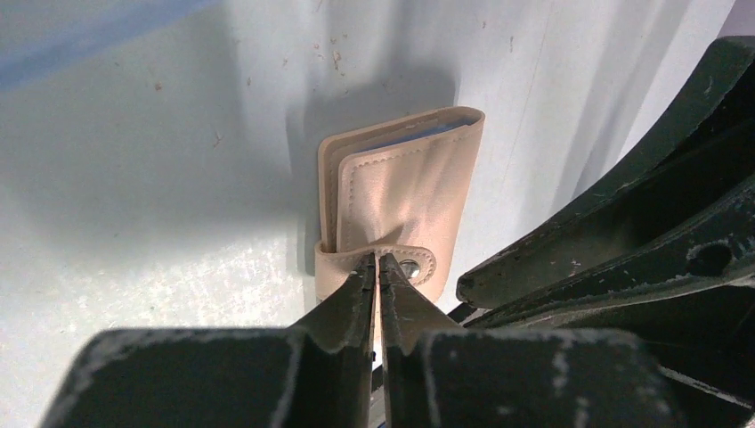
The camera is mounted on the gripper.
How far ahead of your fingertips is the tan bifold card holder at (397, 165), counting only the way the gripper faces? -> about 19 mm
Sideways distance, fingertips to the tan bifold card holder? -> 8 mm right
